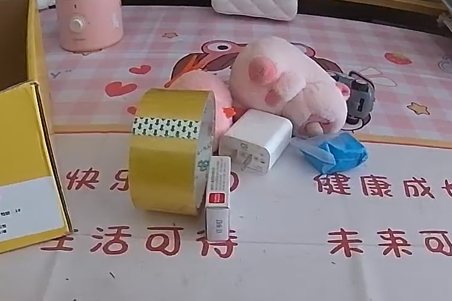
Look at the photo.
<question>In a copy of this image mirrored top-to-bottom, is the charger to the left or right of the tape roll?</question>
<answer>right</answer>
<question>Sweeping the gripper from the image's left edge toward its right edge, which object does it meet first, the charger or the tape roll?</question>
<answer>the tape roll</answer>
